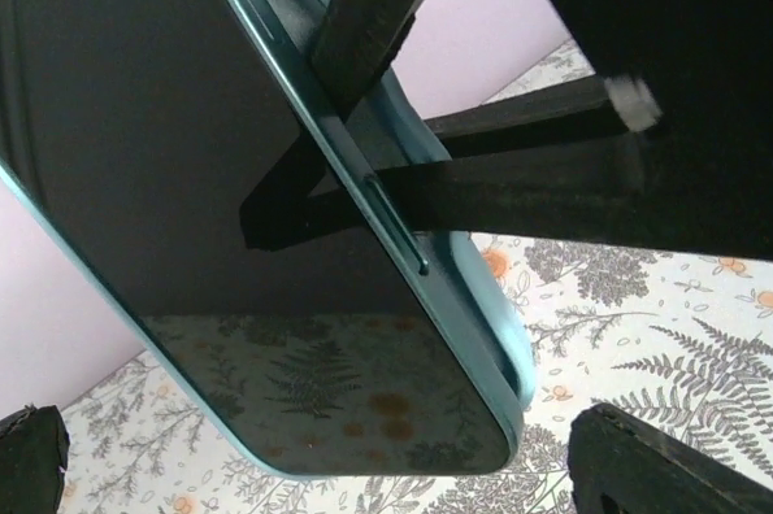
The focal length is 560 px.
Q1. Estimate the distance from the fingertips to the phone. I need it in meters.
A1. About 0.074 m.

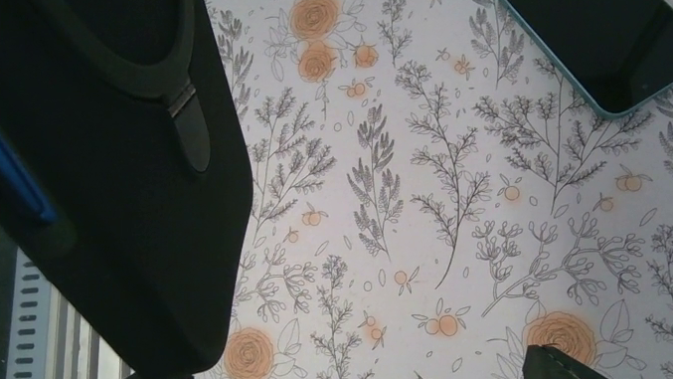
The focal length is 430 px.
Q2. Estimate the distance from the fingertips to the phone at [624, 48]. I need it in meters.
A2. About 0.273 m.

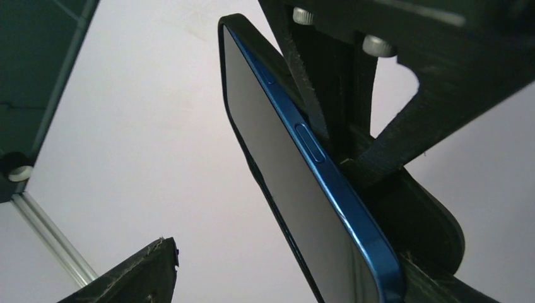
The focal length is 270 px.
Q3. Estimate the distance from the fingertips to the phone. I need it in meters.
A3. About 0.053 m.

